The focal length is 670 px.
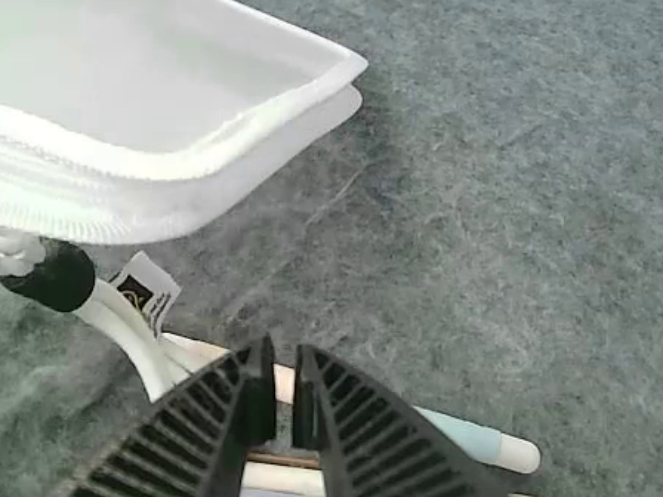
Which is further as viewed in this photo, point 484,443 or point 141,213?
point 484,443

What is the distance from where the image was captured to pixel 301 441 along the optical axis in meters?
0.123

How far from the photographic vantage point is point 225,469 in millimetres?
103

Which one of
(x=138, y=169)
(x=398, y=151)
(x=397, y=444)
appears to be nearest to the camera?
(x=397, y=444)

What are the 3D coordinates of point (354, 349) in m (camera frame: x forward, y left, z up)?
(0.251, -0.009, -0.038)

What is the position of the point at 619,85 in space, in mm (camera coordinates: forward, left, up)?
(317, -137, 78)

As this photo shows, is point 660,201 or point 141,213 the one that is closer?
point 141,213

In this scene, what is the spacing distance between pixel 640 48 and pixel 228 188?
26.3 centimetres

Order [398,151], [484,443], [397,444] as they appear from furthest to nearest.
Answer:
1. [398,151]
2. [484,443]
3. [397,444]

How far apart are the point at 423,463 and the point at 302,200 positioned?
0.633ft

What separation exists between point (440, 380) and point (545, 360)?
0.042 meters

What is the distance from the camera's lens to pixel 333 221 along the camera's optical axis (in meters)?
0.275

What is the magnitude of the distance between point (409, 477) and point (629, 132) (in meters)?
0.261

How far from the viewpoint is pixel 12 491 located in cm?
22.4

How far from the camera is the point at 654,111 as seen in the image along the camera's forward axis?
311mm

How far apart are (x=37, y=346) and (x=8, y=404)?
0.85 inches

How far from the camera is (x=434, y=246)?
0.273m

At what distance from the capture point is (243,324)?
253mm

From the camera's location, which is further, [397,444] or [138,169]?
[138,169]

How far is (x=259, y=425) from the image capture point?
0.399ft

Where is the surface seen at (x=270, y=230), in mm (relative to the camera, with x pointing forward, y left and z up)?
(272, 25, 8)

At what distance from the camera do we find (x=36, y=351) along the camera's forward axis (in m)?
0.244

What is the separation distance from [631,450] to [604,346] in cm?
3.8
